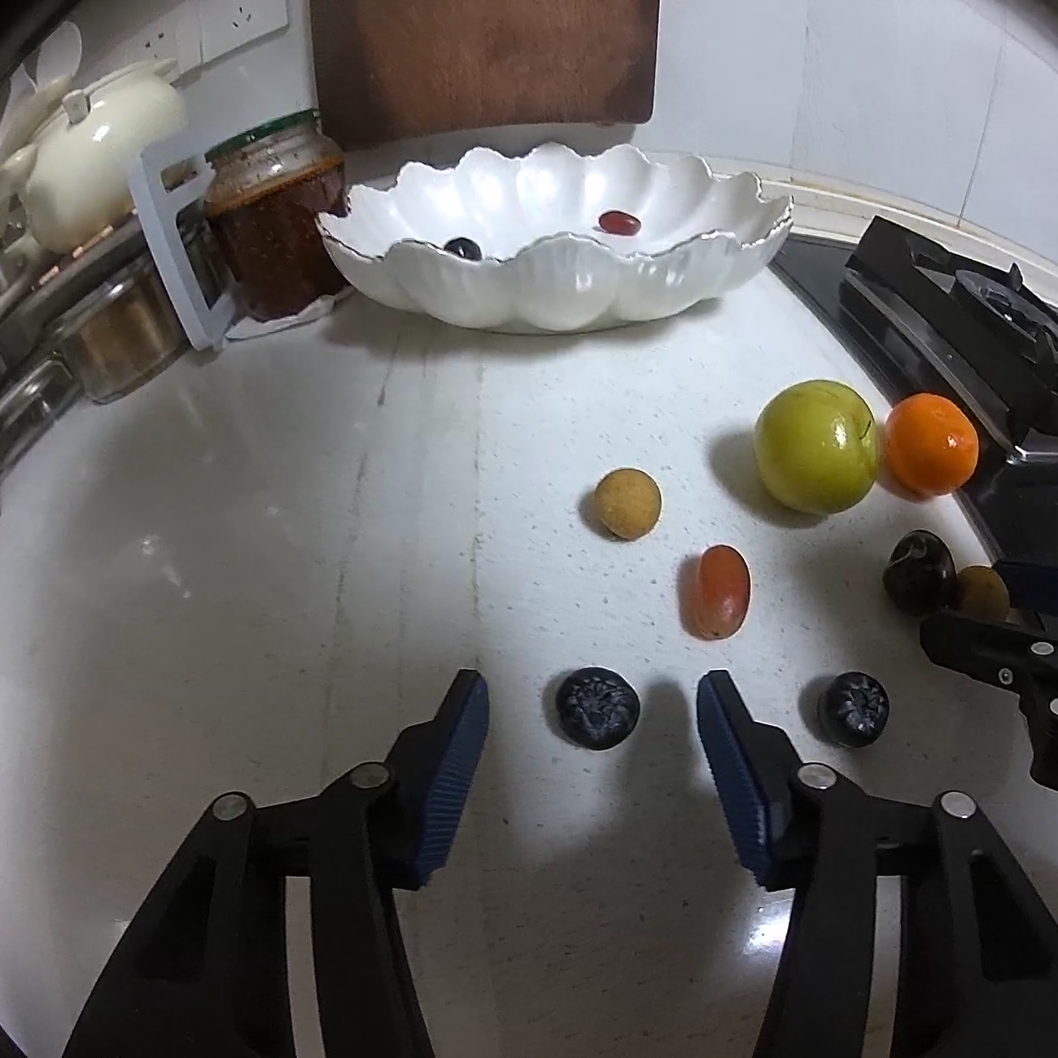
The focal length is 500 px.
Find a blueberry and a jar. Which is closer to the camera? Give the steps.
Blueberry: pixel (599, 706), depth ≈ 12.4 cm
Jar: pixel (255, 215), depth ≈ 20.2 cm
Comparison: 12.4 < 20.2
Answer: blueberry
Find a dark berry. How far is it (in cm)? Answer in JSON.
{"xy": [920, 567], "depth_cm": 14.0}
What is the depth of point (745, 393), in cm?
21.9
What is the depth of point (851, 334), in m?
0.257
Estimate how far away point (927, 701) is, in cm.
13.3
